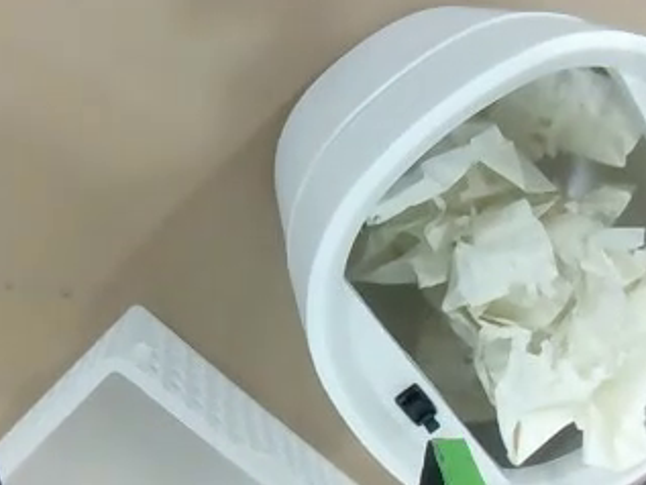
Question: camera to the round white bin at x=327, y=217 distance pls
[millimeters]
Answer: 172 mm

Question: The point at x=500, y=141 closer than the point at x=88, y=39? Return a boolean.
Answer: True

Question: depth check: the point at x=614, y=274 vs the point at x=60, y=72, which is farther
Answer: The point at x=60, y=72

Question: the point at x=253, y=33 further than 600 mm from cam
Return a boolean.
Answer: False

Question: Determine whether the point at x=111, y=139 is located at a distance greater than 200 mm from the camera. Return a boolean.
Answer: True

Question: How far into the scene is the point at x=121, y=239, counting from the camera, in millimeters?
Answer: 304 mm

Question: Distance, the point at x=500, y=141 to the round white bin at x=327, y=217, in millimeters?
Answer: 60 mm

